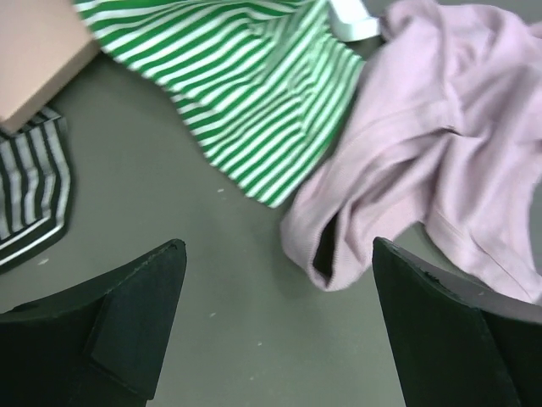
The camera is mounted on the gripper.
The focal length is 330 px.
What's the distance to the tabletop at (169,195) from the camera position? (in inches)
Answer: 9.8 inches
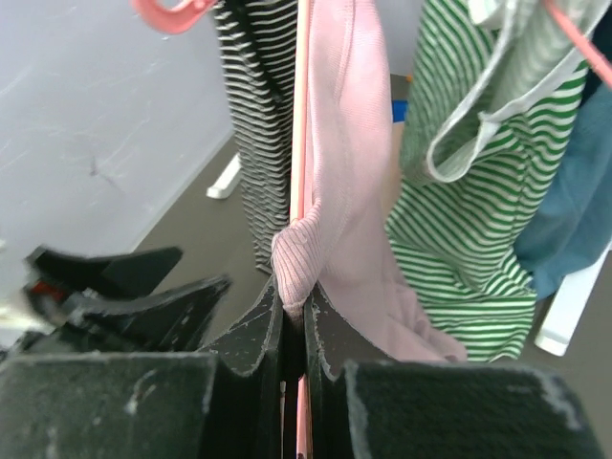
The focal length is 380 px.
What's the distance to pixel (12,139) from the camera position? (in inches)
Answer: 21.0 inches
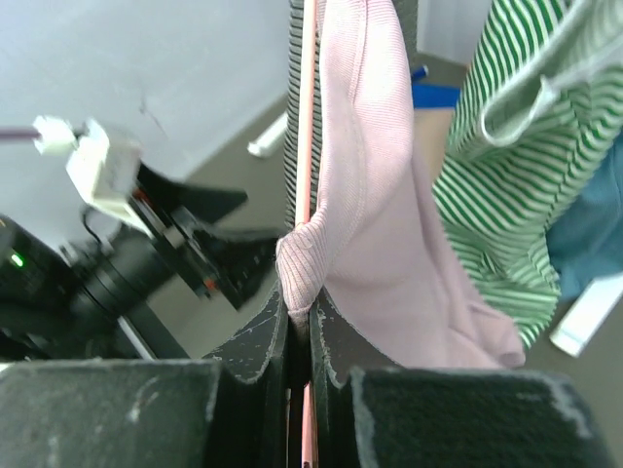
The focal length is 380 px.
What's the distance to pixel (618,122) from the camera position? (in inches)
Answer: 9.9 inches
